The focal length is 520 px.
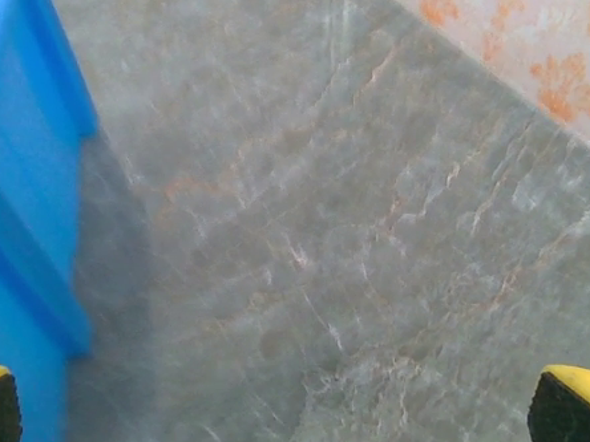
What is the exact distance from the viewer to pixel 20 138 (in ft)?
0.639

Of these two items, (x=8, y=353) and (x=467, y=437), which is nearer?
(x=8, y=353)

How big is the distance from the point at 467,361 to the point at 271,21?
0.875 ft

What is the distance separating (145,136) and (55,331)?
0.138 metres

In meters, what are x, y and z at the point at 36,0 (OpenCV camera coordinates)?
(-0.118, -0.101, 0.226)

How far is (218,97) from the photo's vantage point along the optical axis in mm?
319

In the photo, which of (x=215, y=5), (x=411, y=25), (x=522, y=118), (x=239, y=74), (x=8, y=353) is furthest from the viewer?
(x=215, y=5)

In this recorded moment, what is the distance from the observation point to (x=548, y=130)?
0.958ft

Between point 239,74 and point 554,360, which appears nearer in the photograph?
point 554,360

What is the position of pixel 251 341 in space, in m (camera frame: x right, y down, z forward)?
(-0.019, 0.051, 0.222)

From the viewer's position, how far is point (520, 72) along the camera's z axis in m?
0.382

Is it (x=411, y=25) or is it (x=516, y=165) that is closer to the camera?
(x=516, y=165)

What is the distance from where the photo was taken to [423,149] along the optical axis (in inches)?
11.28

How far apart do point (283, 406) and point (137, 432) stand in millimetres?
57

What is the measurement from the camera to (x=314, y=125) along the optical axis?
0.986 feet

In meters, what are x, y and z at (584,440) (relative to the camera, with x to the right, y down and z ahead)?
(0.044, 0.034, 0.083)

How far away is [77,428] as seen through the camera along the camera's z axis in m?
0.202

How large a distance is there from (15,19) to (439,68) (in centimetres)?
24.2

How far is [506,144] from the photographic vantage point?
0.287 meters

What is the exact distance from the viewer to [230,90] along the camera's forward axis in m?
0.322

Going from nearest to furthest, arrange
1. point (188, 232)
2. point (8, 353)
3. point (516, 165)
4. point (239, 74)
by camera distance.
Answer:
point (8, 353)
point (188, 232)
point (516, 165)
point (239, 74)

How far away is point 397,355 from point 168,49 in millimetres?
255

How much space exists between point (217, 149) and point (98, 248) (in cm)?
8.5
